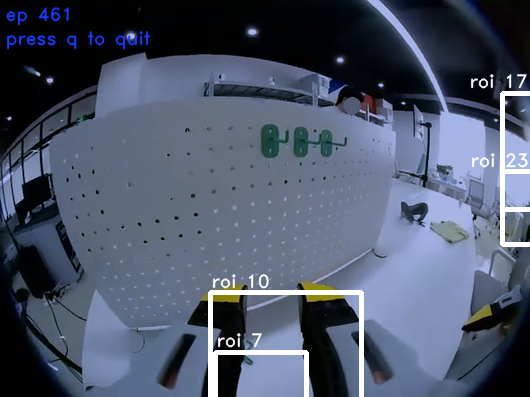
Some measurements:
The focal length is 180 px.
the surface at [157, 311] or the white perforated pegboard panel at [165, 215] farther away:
the surface at [157, 311]
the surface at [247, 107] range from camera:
0.19 m
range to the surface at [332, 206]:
0.32 m
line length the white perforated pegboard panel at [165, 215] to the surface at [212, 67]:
2.80 m
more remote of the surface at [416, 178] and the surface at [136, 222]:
the surface at [416, 178]
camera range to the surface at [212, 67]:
1.95 m
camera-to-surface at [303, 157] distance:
0.25 m
